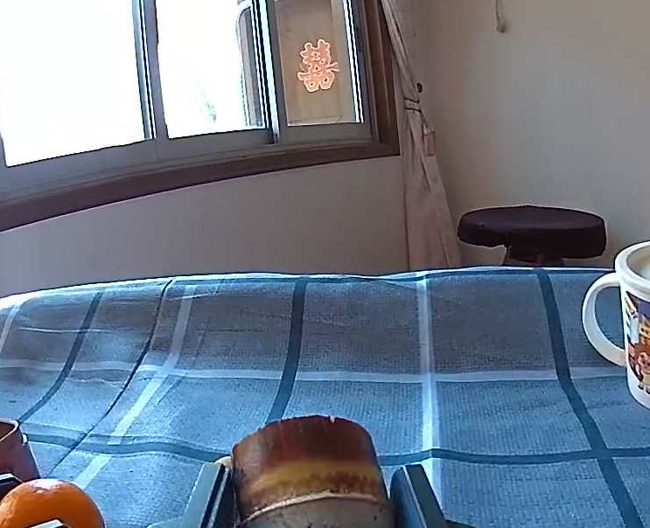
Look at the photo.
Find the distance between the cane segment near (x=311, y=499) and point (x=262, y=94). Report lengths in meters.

1.98 metres

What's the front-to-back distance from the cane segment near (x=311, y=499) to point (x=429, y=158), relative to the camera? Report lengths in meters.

2.35 metres

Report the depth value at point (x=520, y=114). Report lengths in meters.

2.34 metres

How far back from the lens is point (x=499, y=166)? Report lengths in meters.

2.47 metres

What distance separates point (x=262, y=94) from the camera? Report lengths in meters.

1.94 metres

